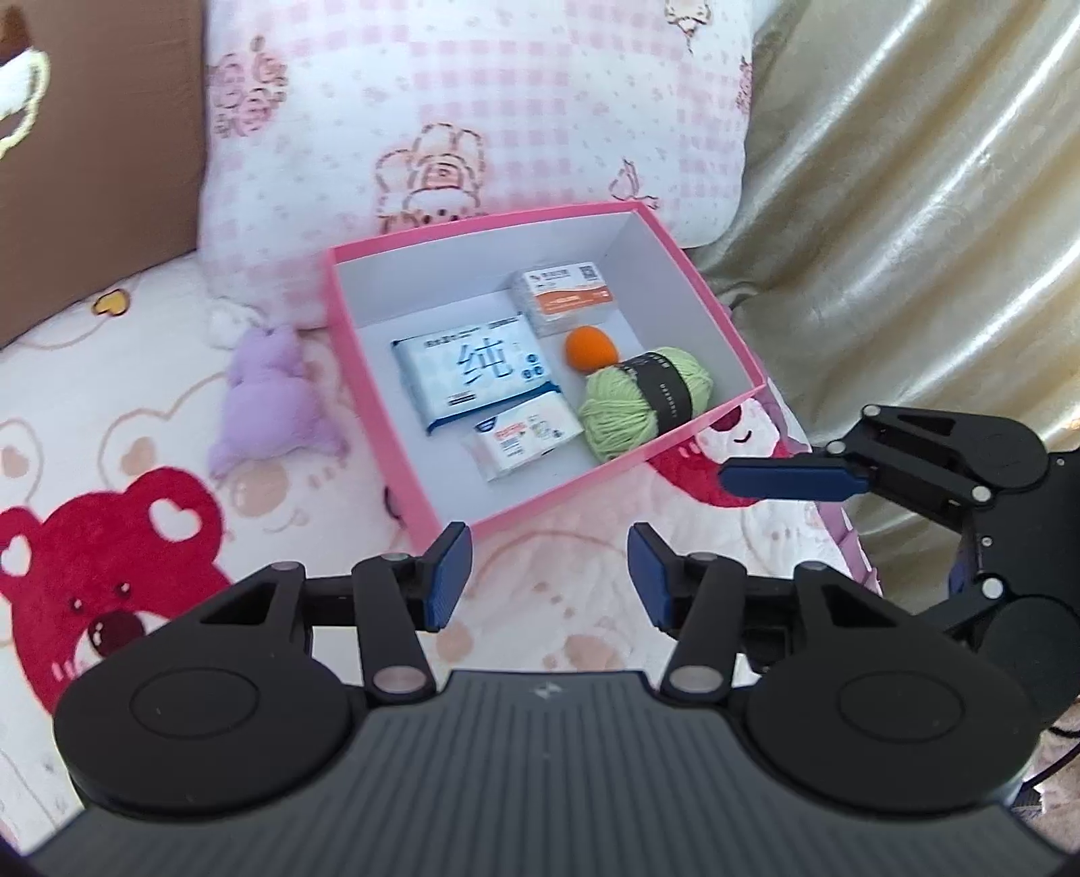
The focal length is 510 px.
- Seen from the camera, which direction should I sweep my arm to get from the lilac plush toy located at (271,399) over to the blue-and-white tissue pack located at (473,372): right or left?
= right
- In the camera image, which way does the gripper travel when it goes straight from the green yarn skein located at (645,399) over to the blue-and-white tissue pack located at (473,372): left or right?
= left
